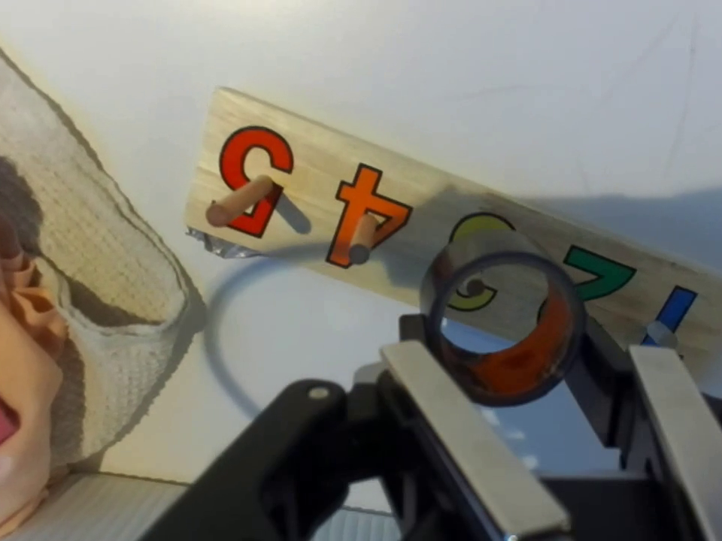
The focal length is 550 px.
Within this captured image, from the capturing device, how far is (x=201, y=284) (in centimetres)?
23.7

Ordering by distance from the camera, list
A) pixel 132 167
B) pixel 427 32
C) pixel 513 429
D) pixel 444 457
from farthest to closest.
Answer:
pixel 513 429, pixel 132 167, pixel 427 32, pixel 444 457

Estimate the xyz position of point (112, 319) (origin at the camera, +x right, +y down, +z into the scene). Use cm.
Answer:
(-10.4, 2.1, 23.9)

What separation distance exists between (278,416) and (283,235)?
11.4cm

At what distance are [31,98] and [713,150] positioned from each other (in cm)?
25.4

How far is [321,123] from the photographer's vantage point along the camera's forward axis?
208mm

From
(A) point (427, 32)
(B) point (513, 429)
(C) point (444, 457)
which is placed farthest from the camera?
(B) point (513, 429)

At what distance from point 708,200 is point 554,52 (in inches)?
3.26

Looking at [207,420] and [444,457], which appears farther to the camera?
[207,420]

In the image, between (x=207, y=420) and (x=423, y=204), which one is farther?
(x=207, y=420)

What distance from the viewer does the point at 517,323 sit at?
0.211m

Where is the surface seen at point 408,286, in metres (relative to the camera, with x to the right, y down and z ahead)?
(0.019, 0.006, 0.216)

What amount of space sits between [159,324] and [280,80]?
0.116 metres

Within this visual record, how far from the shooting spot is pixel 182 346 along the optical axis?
0.817ft

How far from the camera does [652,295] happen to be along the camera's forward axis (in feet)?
0.684

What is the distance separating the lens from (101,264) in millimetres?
234

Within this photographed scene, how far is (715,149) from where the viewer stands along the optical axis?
0.197 metres

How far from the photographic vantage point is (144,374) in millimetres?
236

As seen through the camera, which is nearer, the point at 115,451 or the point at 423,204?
the point at 423,204

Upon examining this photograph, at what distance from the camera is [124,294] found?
238 millimetres

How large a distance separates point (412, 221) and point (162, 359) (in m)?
0.119

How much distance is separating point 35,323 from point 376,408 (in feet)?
0.561

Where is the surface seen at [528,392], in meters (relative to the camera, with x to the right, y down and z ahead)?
(0.048, 0.035, 0.155)
